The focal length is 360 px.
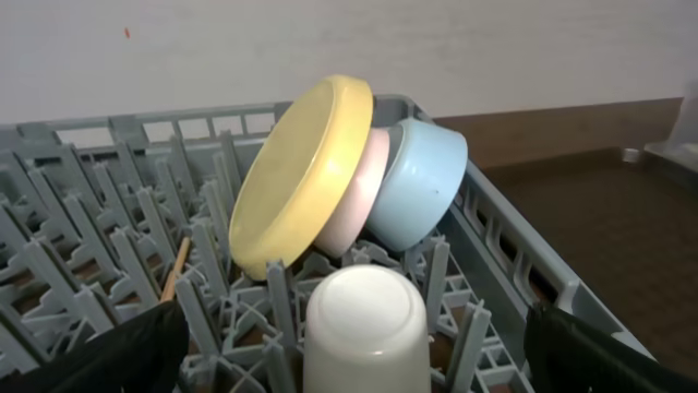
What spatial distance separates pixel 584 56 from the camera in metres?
0.632

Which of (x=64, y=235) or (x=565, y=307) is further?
(x=64, y=235)

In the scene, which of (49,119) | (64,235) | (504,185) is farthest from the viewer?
(49,119)

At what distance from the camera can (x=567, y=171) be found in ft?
1.526

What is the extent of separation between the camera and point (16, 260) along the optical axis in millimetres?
317

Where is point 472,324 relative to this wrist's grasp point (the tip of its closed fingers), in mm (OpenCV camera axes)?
(64, 32, 88)

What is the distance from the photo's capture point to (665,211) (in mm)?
390

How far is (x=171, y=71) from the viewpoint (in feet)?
1.720

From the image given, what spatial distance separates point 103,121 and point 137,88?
16.2 cm

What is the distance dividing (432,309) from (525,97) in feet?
1.797

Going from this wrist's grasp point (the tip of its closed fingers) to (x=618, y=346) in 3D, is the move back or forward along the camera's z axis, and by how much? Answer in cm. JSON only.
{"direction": "back", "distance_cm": 2.7}

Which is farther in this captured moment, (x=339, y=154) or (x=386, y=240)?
(x=386, y=240)

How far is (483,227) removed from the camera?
0.905 feet

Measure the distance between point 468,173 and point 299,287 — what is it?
167mm

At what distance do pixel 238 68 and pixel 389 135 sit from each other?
360 mm

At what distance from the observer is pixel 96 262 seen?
1.073 ft

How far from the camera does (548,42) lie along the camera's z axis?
23.86 inches

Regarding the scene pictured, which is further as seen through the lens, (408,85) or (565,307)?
(408,85)

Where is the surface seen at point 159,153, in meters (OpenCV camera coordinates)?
(-0.229, -0.052, 0.421)

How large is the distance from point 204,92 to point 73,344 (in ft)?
1.317

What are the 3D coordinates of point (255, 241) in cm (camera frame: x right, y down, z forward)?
(-6.4, 3.0, 23.7)

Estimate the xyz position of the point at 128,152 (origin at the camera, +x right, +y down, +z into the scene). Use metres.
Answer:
(-0.261, -0.052, 0.410)

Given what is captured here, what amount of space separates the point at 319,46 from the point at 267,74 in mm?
91

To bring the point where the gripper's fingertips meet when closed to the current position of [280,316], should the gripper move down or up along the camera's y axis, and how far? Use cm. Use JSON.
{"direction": "down", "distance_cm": 4.3}

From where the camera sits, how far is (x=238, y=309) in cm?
27.7

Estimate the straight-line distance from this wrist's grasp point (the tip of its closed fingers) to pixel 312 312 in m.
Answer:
0.074

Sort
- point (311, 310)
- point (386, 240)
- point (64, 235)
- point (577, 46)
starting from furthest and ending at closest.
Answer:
point (577, 46)
point (64, 235)
point (386, 240)
point (311, 310)
